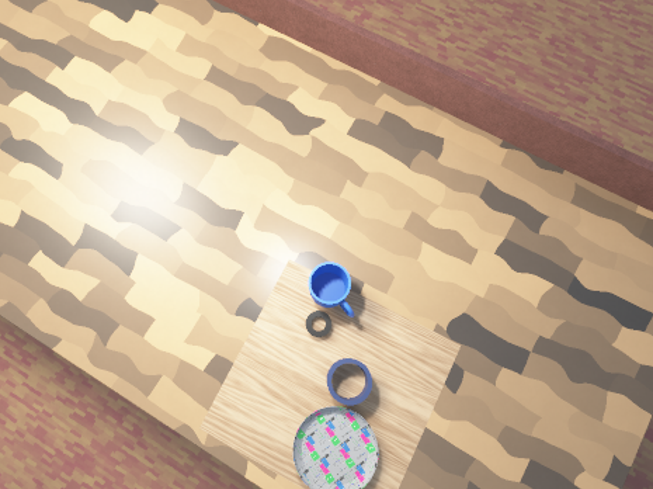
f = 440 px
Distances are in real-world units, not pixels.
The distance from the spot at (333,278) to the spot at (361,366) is 206 millimeters.
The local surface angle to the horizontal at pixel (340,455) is 0 degrees.
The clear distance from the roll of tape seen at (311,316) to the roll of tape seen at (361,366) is 61 millimeters.
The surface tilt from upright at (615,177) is 0 degrees.
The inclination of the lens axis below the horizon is 76 degrees.
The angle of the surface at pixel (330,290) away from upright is 90 degrees.
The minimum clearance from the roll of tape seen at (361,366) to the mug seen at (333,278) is 87 millimeters.
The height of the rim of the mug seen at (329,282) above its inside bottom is 93 millimeters.
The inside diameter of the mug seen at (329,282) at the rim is 80 millimeters.
